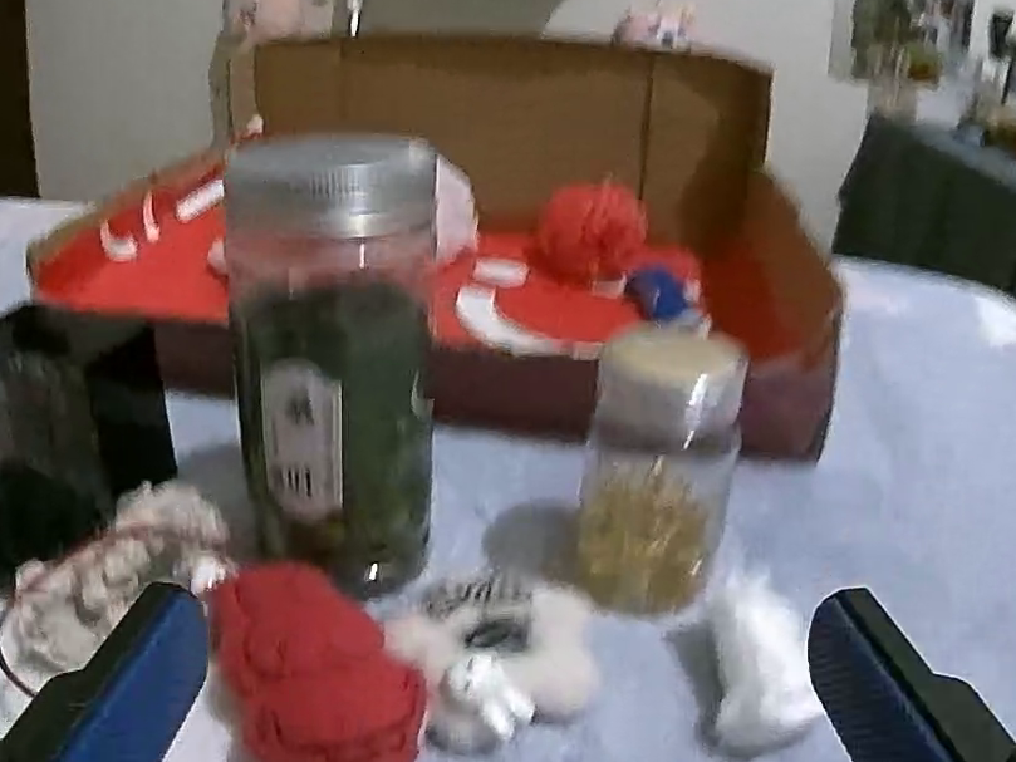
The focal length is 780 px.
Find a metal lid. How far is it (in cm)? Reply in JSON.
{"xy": [330, 188], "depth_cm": 17.1}
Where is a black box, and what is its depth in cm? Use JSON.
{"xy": [67, 403], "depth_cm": 22.2}
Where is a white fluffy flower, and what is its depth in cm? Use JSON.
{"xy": [510, 664], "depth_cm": 18.9}
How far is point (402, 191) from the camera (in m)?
0.181
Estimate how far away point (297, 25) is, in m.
1.344
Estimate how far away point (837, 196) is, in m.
1.412
